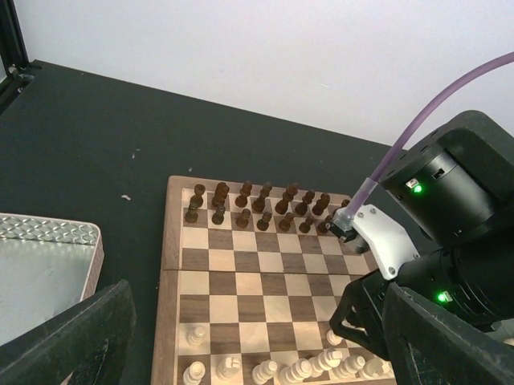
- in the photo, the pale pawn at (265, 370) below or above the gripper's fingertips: Below.
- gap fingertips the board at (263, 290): 27.4 centimeters.
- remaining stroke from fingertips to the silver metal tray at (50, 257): 19.9 centimeters.
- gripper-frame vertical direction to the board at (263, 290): Down.
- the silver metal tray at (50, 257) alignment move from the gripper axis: Left: 22.7 centimeters, down: 13.4 centimeters.
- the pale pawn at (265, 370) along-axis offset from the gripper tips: 11.0 centimeters.
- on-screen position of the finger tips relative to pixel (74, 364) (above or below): Above.
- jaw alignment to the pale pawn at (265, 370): Right: 0.5 centimeters, down: 18.8 centimeters.
